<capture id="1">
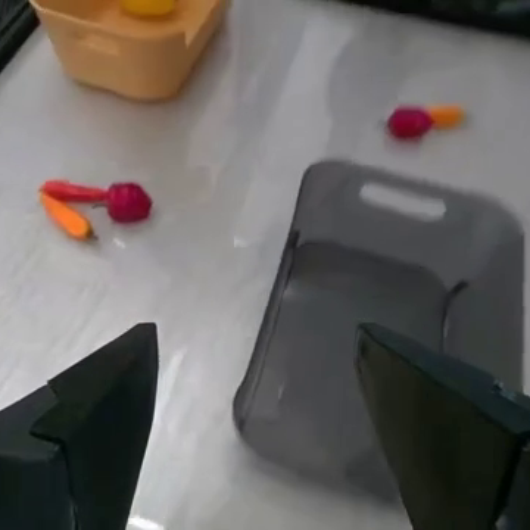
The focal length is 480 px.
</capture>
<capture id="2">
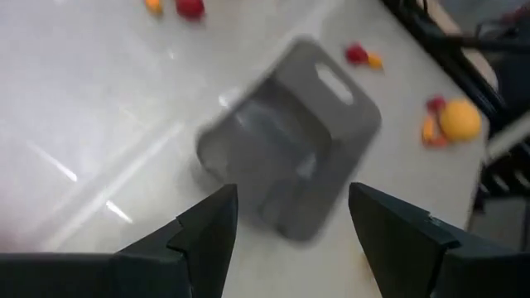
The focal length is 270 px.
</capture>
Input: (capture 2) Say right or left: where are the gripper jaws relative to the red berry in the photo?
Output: Left
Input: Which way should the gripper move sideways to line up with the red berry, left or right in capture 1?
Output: Left
